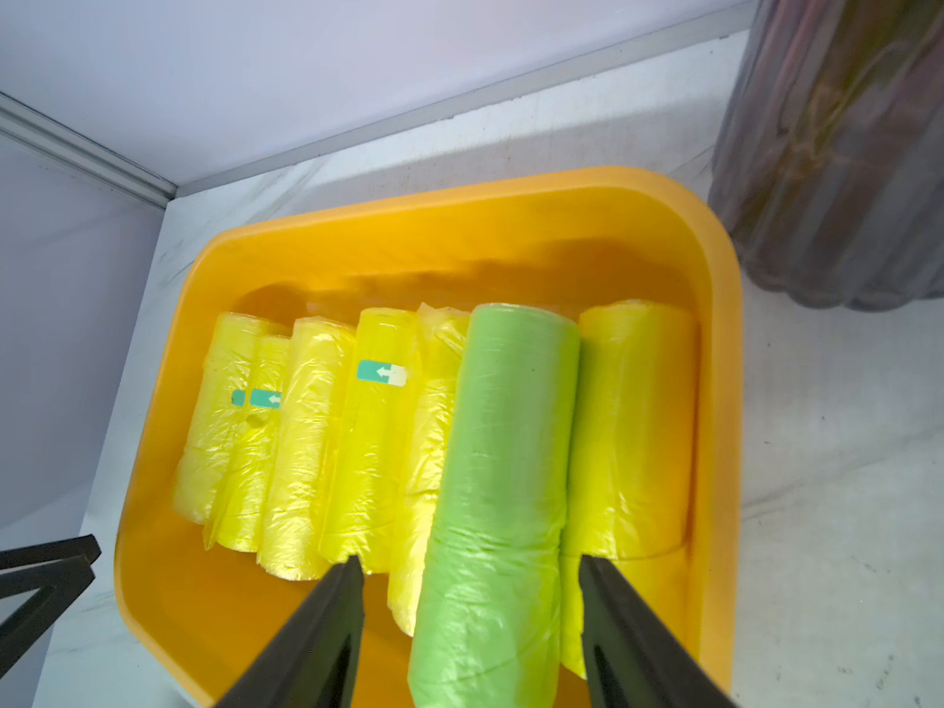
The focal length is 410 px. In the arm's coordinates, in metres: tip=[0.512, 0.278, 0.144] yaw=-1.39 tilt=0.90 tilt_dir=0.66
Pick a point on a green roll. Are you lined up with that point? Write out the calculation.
Green roll: at (502, 467)
Going straight down, the gripper lands at: (543, 556)
Gap right in the image: about -0.010 m
Gap up in the image: about 0.027 m
Image right, in the arm's axes = (cos(yaw), sin(yaw)) = (cos(-1.39), sin(-1.39)) = (0.180, -0.984)
Image up, in the arm's axes = (-sin(yaw), cos(yaw)) = (0.984, 0.180)
Move = gap right * image right + gap up * image up = -0.010 * (0.180, -0.984) + 0.027 * (0.984, 0.180) = (0.025, 0.015) m
New position = tip + move = (0.512, 0.278) + (0.025, 0.015) = (0.537, 0.293) m
Distance to move = sqrt(0.025^2 + 0.015^2) = 0.029 m
Lined up (within 0.02 m)? 0.029 >= 0.02, so no
